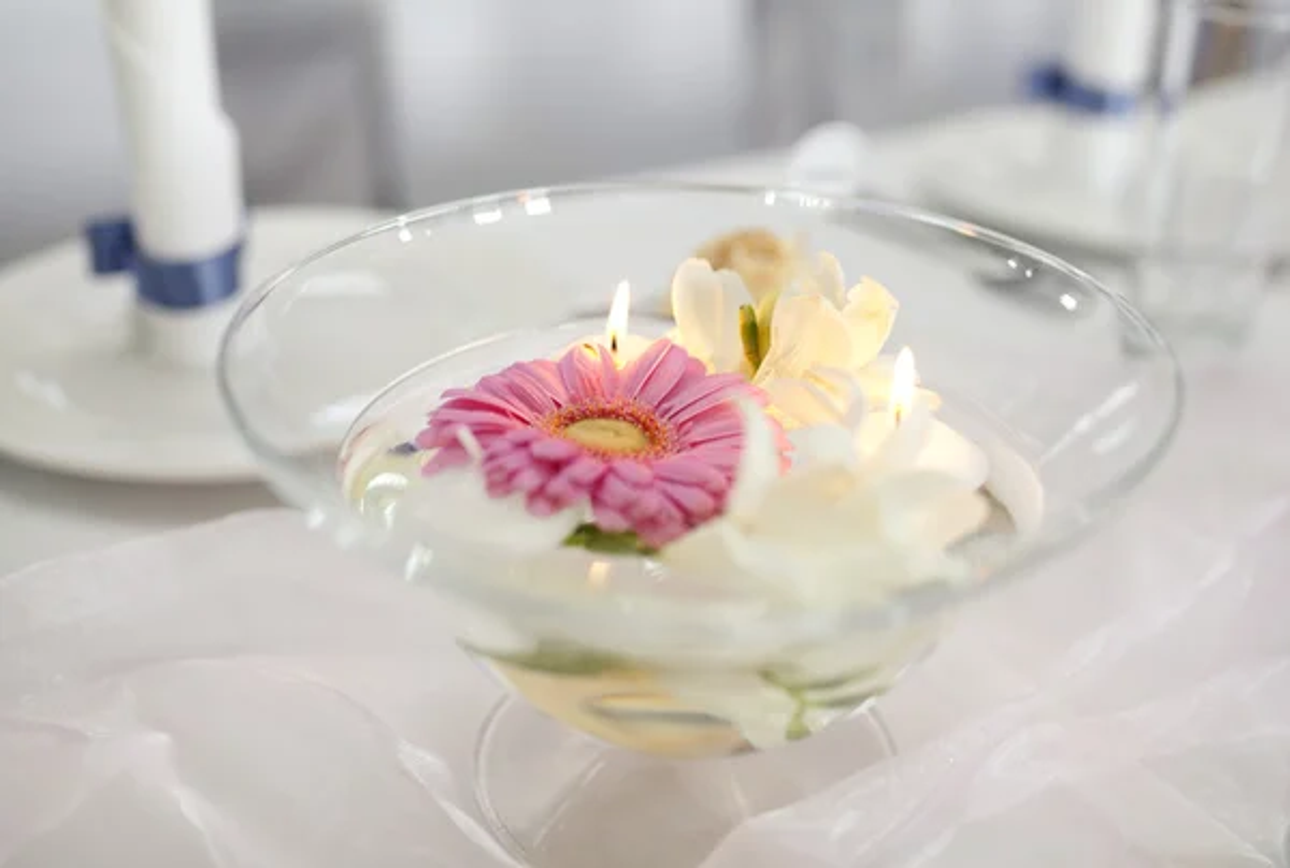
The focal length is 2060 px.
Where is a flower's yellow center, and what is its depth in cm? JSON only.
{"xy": [611, 428], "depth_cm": 57.8}
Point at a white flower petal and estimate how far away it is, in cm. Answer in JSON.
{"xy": [478, 516], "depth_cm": 54.1}
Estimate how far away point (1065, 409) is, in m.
0.66
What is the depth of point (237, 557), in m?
0.68
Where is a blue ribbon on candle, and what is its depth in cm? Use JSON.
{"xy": [162, 271], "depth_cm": 76.5}
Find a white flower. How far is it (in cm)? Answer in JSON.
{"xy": [839, 510], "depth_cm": 52.5}
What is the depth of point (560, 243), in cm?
77.5
